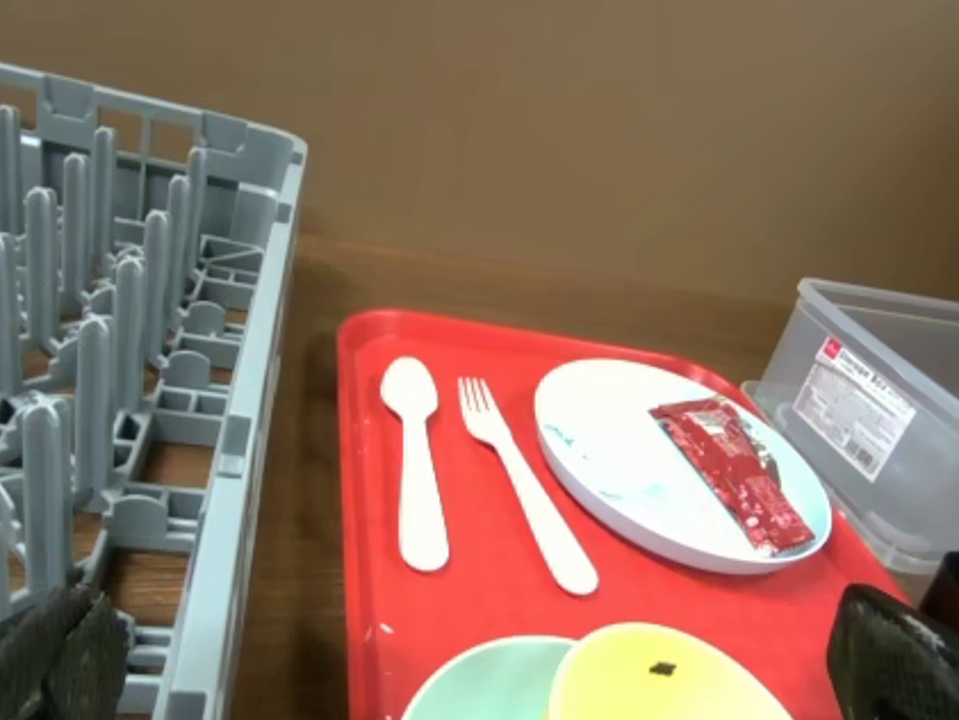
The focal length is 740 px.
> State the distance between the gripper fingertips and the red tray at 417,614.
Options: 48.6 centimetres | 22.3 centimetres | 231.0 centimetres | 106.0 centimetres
22.3 centimetres
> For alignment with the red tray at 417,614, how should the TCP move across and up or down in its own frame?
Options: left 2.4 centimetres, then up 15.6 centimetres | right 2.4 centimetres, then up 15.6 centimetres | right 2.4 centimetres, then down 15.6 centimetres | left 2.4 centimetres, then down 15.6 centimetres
left 2.4 centimetres, then down 15.6 centimetres
